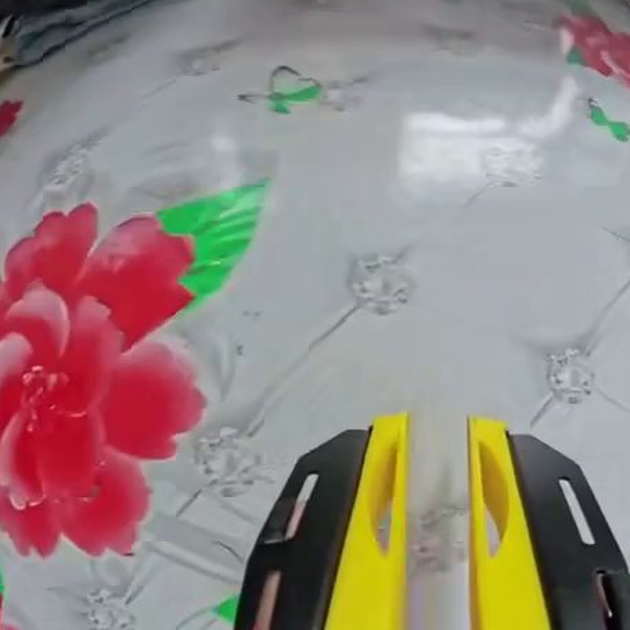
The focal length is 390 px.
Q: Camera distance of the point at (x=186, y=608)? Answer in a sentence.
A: The point at (x=186, y=608) appears at a camera distance of 16 centimetres.
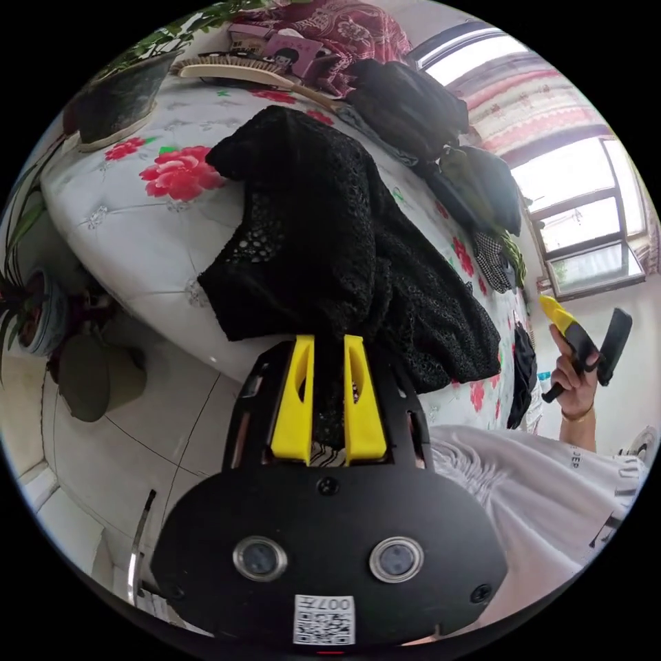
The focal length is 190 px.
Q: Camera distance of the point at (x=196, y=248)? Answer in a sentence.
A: The point at (x=196, y=248) appears at a camera distance of 16 centimetres.
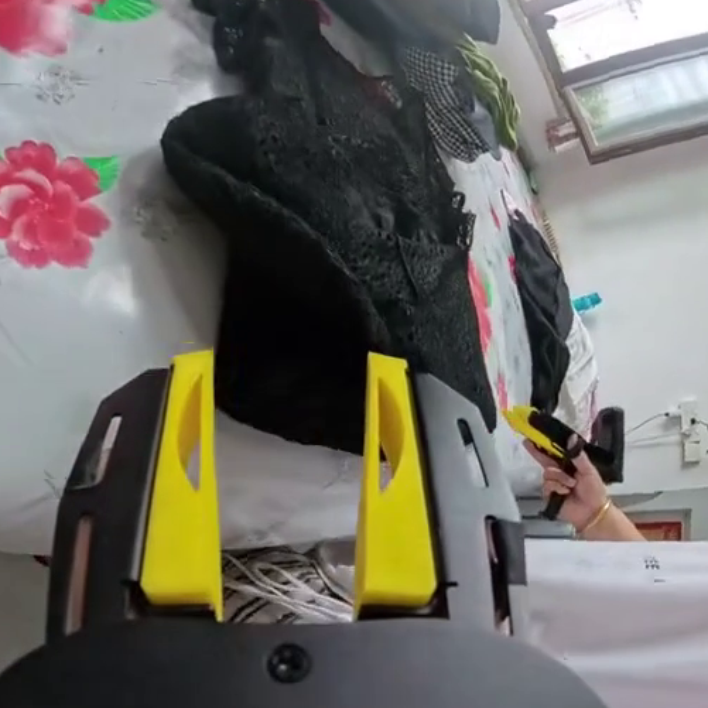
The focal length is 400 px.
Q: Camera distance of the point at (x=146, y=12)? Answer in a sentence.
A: The point at (x=146, y=12) appears at a camera distance of 22 centimetres.
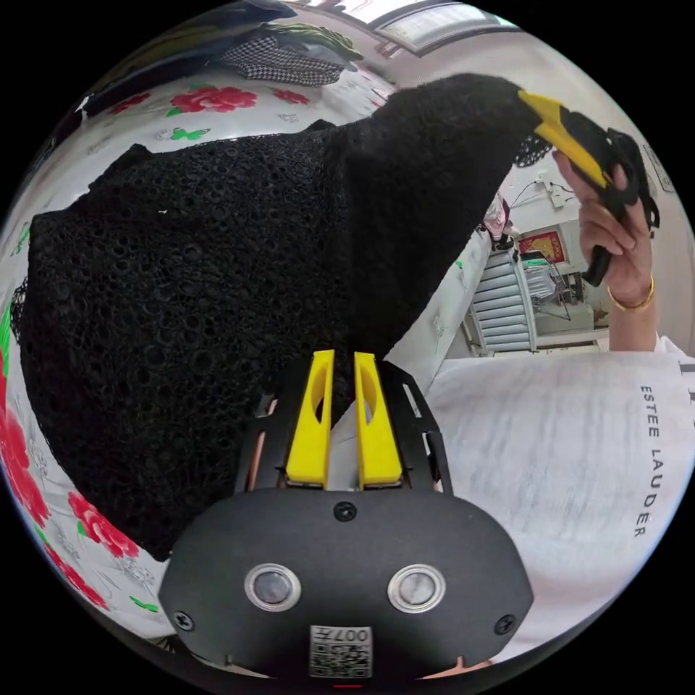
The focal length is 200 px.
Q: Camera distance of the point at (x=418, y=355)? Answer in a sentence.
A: The point at (x=418, y=355) appears at a camera distance of 28 centimetres.
